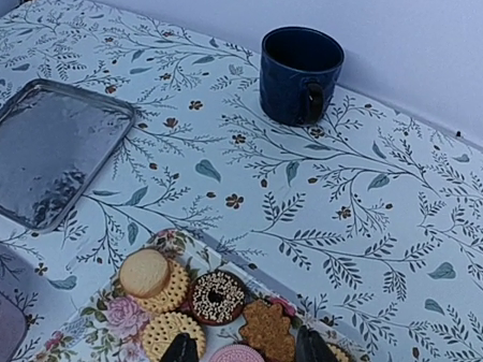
Query: Which would a tape measure from the camera show a smaller reading for, the dark blue mug or the cookie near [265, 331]?
Result: the cookie
Query: Would a camera move just long enough to touch the cookie be too short to touch the dark blue mug?
Result: yes
Query: Would taping a card over the left half of the image leave the tray near [31, 161] mostly uncovered?
Result: no
